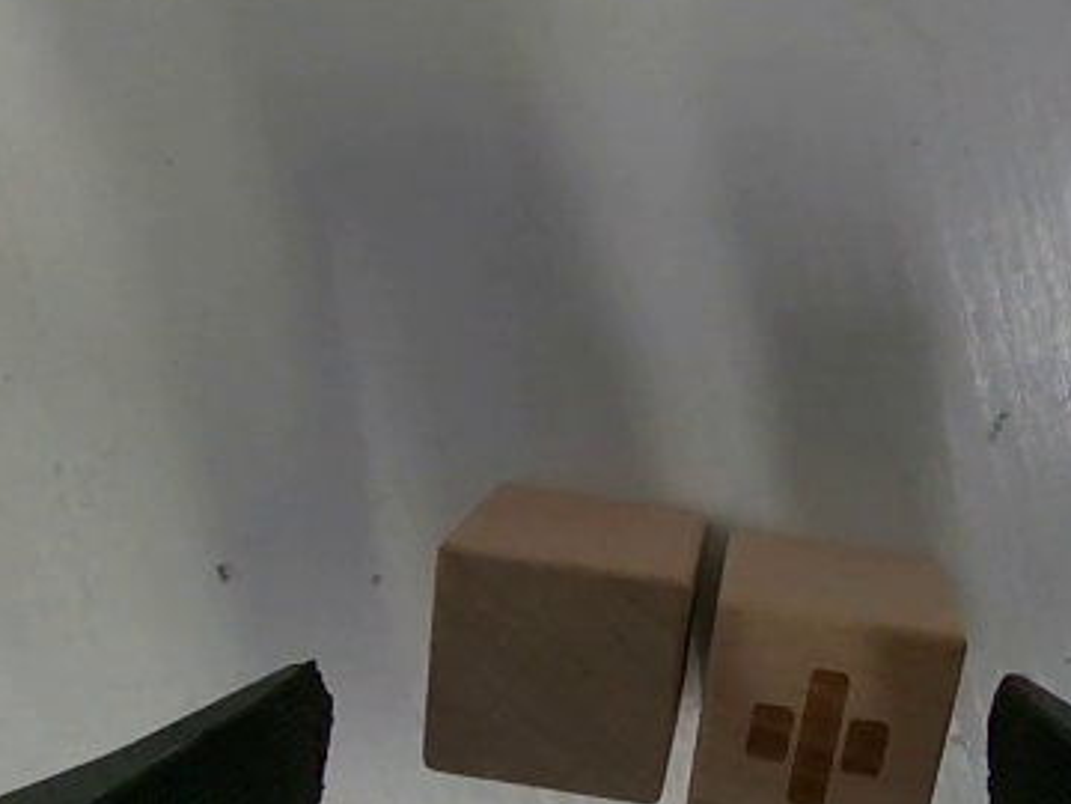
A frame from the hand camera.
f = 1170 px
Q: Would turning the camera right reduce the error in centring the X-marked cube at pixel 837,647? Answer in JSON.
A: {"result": "yes"}
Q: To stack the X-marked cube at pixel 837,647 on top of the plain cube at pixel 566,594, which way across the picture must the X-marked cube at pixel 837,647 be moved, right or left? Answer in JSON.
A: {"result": "left"}
